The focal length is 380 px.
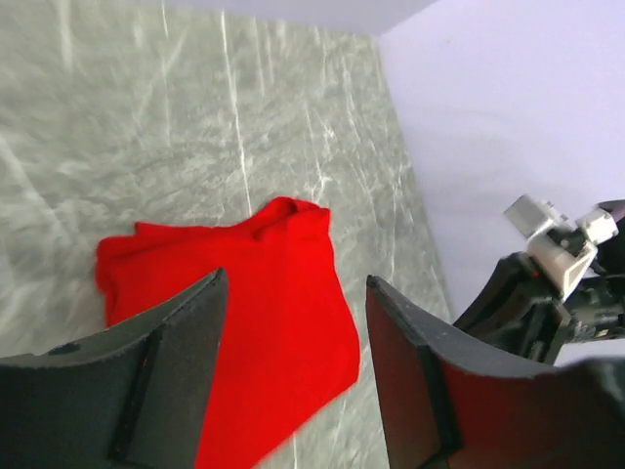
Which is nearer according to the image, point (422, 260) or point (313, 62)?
point (313, 62)

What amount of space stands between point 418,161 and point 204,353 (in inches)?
24.46

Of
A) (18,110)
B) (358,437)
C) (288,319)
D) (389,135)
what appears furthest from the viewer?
(389,135)

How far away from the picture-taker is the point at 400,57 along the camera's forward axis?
0.641 metres

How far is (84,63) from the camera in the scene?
277mm

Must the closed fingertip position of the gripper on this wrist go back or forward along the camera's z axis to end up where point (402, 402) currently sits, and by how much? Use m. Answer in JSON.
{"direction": "back", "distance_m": 0.058}

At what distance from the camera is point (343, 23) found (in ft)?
1.768

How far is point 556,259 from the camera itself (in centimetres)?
29.1

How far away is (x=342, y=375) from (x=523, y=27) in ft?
1.733

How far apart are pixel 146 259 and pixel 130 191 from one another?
2.45 inches

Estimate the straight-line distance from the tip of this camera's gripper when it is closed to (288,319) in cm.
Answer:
20.3

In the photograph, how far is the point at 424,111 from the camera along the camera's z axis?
2.113 ft

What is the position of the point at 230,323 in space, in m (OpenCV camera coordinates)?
(-0.062, 0.068, 0.298)

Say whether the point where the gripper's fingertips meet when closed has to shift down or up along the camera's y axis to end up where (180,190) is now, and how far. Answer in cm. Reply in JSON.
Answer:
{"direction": "up", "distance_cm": 5.7}

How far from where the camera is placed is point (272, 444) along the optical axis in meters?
0.310

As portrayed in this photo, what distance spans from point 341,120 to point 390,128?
0.136 m

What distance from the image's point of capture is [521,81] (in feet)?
1.802

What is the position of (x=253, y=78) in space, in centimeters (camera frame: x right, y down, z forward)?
(-6.1, -16.8, 40.4)

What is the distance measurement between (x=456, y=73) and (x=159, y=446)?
25.64 inches

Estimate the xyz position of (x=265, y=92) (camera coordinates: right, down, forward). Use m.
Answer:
(-0.050, -0.157, 0.415)

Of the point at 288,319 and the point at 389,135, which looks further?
the point at 389,135

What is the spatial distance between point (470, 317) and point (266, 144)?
26.5 cm

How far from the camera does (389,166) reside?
596mm

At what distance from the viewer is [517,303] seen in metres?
0.313

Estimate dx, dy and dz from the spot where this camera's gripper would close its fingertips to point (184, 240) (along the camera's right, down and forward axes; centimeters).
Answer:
(-9.0, -1.5, 13.8)

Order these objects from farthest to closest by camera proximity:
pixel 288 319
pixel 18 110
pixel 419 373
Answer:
pixel 288 319, pixel 18 110, pixel 419 373
